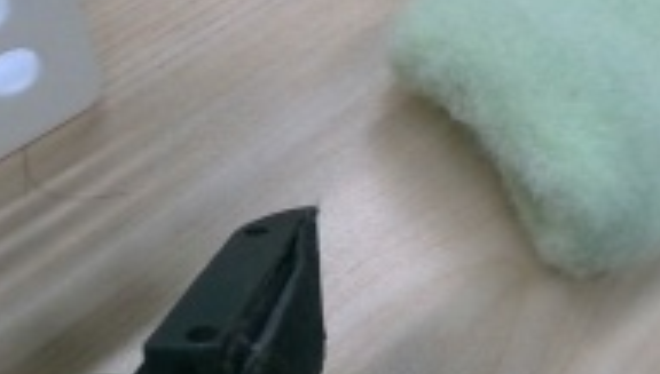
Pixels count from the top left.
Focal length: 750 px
Prompt: How far back from the lens is pixel x=328, y=283 in centimetres? Digits only.
Response: 13.6

Prompt: Judging from the image, how far is pixel x=448, y=307 from pixel x=166, y=293 in centimetres? Digits only.
Response: 4.9

Prompt: Given 30 cm, is pixel x=531, y=197 nearer the camera than that? True or false?
Response: True

